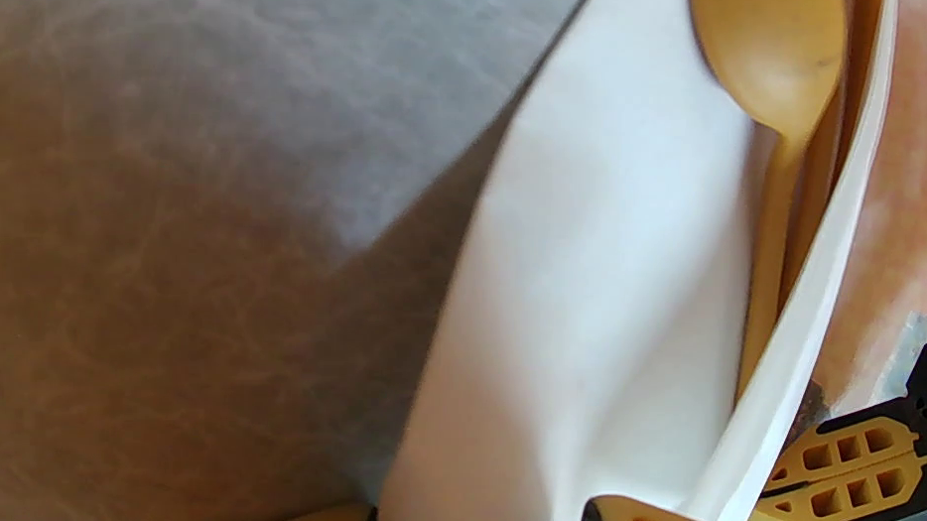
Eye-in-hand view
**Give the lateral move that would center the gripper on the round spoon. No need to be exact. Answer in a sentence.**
For the fingers to line up with the round spoon, the hand should shift 2 inches to the right.

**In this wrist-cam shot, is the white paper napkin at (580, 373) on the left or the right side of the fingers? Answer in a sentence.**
With the gripper as reference, the white paper napkin sits to the right.

